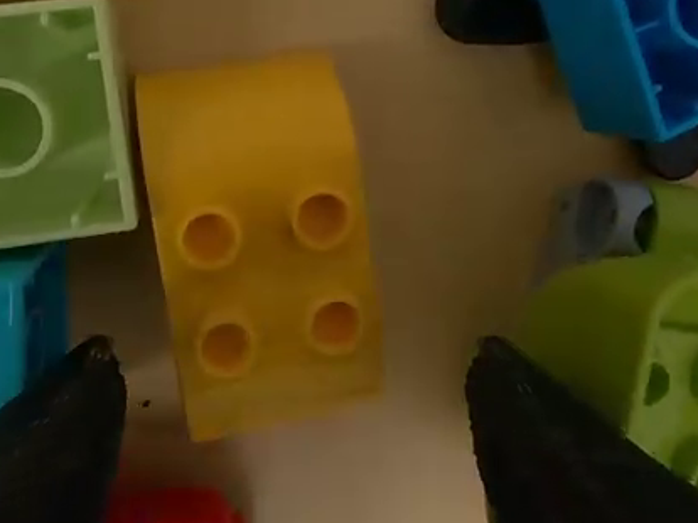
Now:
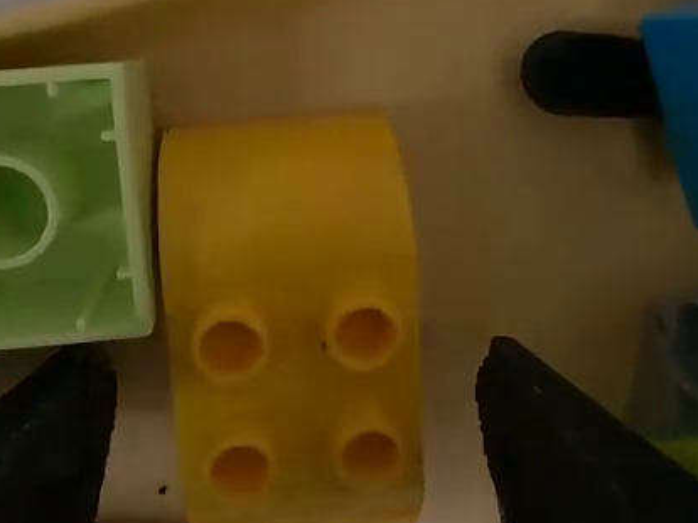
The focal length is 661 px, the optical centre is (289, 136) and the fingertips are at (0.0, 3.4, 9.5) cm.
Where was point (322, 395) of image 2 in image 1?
[290, 276]
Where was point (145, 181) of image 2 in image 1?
[124, 104]
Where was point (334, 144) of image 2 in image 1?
[285, 74]
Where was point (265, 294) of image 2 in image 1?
[236, 193]
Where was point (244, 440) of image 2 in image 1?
[227, 318]
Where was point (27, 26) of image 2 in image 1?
out of view
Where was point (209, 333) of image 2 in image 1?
[190, 226]
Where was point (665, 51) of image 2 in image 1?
out of view
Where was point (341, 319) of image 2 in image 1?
[302, 205]
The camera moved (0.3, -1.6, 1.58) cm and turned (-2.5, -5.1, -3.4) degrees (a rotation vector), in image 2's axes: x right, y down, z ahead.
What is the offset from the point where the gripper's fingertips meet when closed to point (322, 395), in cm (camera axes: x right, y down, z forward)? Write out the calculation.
Match in image 1: (290, 276)
Lens distortion: small
Without the rotation = (290, 276) rotated by (2.5, 5.1, 3.4) degrees = (341, 248)
Parallax in y = 248 - 395 = -147 px
Pixels from centre = 248 - 136 = 112 px
Depth = (focal length * move down - pixels from centre * move ahead) / parallax = (661 * (-1.6) - 112 * 1.58) / (-147) = (-1057.6 - 176.96) / (-147) = -1234.56 / (-147) = 8.4 cm
Right of the camera = (x - centre x) * depth / focal length = (322 - 289) * 8.4 / 661 = 0.4 cm
Down from the camera = (y - centre y) * depth / focal length = (395 - 136) * 8.4 / 661 = 3.3 cm
From the fingertips = (right, down, depth) - fingertips = (0.4, 3.3, 8.4) - (0.0, 3.4, 9.5) = (0.4, -0.1, -1.1) cm
Between the fingers? yes
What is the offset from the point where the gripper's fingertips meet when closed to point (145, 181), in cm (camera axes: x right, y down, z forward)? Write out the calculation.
Match in image 1: (124, 104)
Lens distortion: small
Without the rotation = (124, 104) rotated by (2.5, 5.1, 3.4) degrees = (188, 68)
Parallax in y = 68 - 181 = -113 px
Pixels from centre = 68 - 136 = -68 px
Depth = (focal length * move down - pixels from centre * move ahead) / parallax = (661 * (-1.6) - (-68) * 1.58) / (-113) = (-1057.6 - (-107.44)) / (-113) = -950.16 / (-113) = 8.4 cm
Right of the camera = (x - centre x) * depth / focal length = (145 - 289) * 8.4 / 661 = -1.8 cm
Down from the camera = (y - centre y) * depth / focal length = (181 - 136) * 8.4 / 661 = 0.6 cm
From the fingertips = (right, down, depth) - fingertips = (-1.8, 0.6, 8.4) - (0.0, 3.4, 9.5) = (-1.8, -2.8, -1.1) cm
Between the fingers? no
